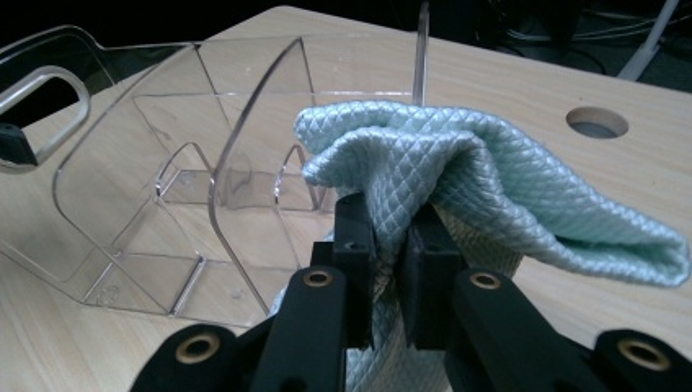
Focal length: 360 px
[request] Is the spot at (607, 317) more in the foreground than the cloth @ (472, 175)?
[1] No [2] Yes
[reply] 1
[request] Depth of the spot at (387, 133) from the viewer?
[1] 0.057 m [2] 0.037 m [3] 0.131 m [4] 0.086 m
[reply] 4
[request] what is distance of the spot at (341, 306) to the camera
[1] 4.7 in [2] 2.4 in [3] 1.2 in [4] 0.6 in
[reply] 2
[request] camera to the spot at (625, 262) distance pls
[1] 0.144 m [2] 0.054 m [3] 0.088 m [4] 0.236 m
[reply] 3
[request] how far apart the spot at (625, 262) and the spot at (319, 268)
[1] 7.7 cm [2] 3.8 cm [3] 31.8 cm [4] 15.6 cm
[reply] 1
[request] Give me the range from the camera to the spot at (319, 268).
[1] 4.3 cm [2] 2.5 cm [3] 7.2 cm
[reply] 3
